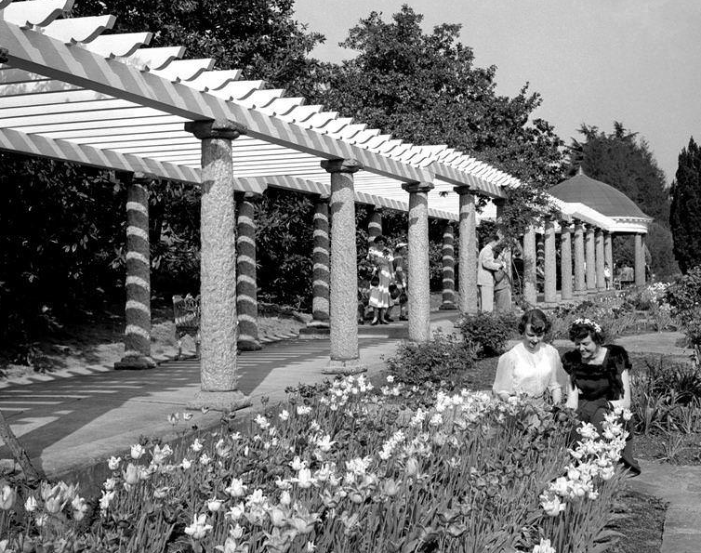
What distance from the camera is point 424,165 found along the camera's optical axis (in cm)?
1227

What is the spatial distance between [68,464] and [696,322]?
236 inches

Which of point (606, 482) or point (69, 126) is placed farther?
point (69, 126)

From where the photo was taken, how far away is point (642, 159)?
7045 centimetres

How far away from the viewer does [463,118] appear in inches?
1039

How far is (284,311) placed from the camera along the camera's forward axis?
19.2m

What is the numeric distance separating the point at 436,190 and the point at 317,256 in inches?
144

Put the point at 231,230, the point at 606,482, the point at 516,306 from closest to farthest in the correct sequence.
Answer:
the point at 606,482, the point at 231,230, the point at 516,306

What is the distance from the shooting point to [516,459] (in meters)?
4.09

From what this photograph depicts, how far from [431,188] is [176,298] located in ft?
12.2

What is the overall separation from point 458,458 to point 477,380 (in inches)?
221

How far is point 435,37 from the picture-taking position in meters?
27.7

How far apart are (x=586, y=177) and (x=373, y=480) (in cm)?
4171

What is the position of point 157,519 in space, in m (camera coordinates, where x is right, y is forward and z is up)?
(-0.71, 3.33, -0.89)

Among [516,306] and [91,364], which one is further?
[516,306]

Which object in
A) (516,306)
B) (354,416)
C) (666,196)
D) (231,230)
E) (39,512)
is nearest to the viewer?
(39,512)

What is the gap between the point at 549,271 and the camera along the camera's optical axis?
22573 millimetres

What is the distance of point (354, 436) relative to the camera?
497 centimetres

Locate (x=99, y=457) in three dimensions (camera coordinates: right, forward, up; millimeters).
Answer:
(-1378, 5000, -994)

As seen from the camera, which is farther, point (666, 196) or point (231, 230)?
point (666, 196)

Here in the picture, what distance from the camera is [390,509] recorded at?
346 cm

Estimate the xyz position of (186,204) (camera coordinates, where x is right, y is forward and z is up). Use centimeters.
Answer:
(-282, 1572, 123)

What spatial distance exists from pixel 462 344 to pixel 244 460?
7.20m
